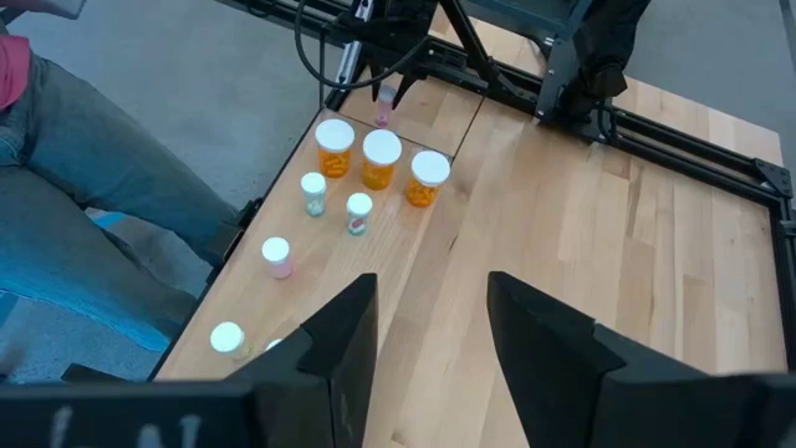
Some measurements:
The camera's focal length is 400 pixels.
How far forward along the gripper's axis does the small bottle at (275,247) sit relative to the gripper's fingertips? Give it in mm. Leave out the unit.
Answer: 274
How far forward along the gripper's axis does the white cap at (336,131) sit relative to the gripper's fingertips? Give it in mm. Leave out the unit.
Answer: 388
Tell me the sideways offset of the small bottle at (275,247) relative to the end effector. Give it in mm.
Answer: left: 136
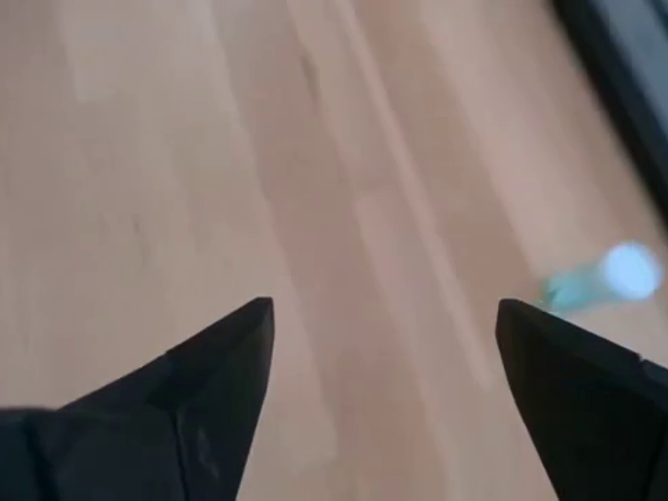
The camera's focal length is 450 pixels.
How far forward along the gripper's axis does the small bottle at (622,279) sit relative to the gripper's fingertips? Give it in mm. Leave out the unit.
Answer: 98
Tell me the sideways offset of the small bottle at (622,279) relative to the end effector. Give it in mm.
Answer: right: 122
